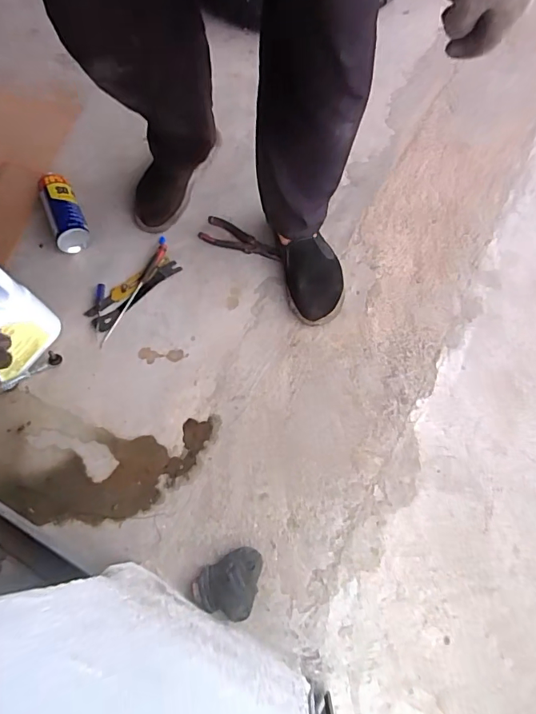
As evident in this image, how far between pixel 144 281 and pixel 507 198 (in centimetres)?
73.3

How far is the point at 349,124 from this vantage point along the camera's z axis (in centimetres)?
55.7

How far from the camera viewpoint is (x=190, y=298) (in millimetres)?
867

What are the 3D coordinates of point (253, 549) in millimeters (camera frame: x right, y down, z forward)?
(-22, 287, 680)

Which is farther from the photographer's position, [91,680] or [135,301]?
[135,301]

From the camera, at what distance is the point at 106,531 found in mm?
722

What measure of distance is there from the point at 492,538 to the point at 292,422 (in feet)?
1.194

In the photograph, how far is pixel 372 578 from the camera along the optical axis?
2.225ft

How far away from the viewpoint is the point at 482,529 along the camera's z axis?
718mm

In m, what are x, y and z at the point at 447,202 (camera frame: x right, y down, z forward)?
(0.357, -0.307, 0.894)

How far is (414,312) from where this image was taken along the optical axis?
2.689ft

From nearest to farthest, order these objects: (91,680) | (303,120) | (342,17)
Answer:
(342,17)
(303,120)
(91,680)

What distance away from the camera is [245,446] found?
2.486ft

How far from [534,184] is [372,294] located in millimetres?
422

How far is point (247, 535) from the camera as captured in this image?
0.701 m

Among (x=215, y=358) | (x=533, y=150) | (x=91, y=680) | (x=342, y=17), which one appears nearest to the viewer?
(x=342, y=17)

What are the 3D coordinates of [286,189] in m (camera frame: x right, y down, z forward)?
(0.029, -0.259, 0.697)

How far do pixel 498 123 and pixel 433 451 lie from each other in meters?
0.731

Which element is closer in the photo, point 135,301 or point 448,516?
point 448,516

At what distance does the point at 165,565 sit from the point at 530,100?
1.194 metres

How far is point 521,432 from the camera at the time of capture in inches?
30.32

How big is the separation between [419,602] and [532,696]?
210mm
